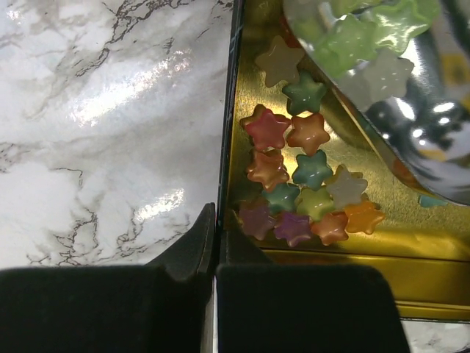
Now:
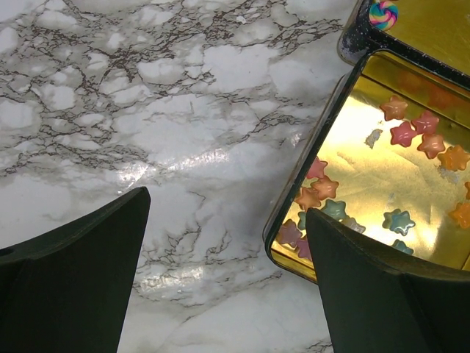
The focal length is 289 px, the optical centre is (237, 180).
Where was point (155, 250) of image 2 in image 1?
[47, 257]
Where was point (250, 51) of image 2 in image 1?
out of view
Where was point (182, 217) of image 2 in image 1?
[62, 207]
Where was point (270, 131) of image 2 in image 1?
[142, 31]
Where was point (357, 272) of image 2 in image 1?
on the gripper
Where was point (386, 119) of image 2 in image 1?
out of view
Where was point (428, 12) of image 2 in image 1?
out of view
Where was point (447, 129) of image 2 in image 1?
out of view
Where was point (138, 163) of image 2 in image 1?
out of view
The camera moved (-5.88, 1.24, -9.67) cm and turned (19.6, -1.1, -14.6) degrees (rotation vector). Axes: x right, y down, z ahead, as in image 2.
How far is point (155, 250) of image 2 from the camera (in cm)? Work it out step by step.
Match in image 1: (47, 257)
Lens distortion: small
Without the rotation = (47, 257) rotated by (-19.6, 1.1, 14.6) degrees = (2, 314)
Shift in x = 2 - 155 = -153 px
Pixels from centre = 2 - 237 = -235 px
Depth = (focal length * move right - pixels from centre * move ahead) / shift = (289 * (-5.88) - (-235) * (-9.67)) / (-153) = (-1699.32 - 2272.45) / (-153) = -3971.77 / (-153) = 26.0 cm
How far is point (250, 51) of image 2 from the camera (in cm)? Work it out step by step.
Match in image 1: out of view, so can't triangulate
Estimated depth ~ 25.0 cm
